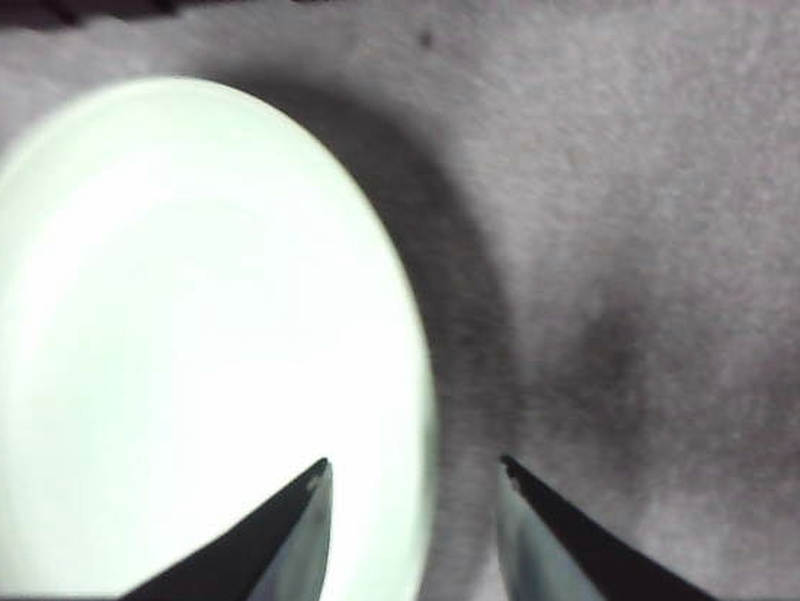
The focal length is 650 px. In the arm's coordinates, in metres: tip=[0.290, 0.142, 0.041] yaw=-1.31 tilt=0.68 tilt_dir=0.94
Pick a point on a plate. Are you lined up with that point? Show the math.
Plate: pixel (182, 320)
Going straight down, the gripper lands at: (475, 468)
Error right in the image ≈ -0.091 m
Error up in the image ≈ 0.043 m
Image right, in the arm's axes = (cos(yaw), sin(yaw)) = (cos(-1.31), sin(-1.31)) = (0.258, -0.966)
Image up, in the arm's axes = (-sin(yaw), cos(yaw)) = (0.966, 0.258)
Move = error right × image right + error up × image up = -0.091 × (0.258, -0.966) + 0.043 × (0.966, 0.258) = (0.018, 0.099) m
Target = tip + move = (0.290, 0.142) + (0.018, 0.099) = (0.308, 0.241) m
Distance to move = √(0.018² + 0.099²) = 0.101 m
Lined up (within 0.02 m)? 0.101 ≥ 0.02, so no
